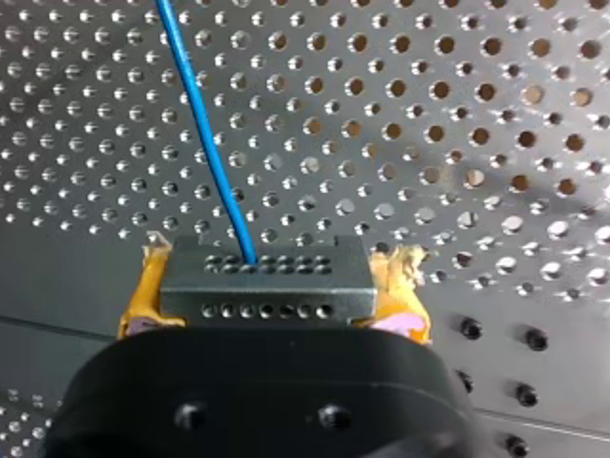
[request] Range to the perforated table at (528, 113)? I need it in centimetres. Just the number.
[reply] 27.1
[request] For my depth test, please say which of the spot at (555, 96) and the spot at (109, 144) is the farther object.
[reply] spot at (109, 144)
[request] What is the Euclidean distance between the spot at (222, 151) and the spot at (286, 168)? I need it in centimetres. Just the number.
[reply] 3.8
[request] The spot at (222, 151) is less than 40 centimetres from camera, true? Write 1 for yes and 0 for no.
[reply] 1
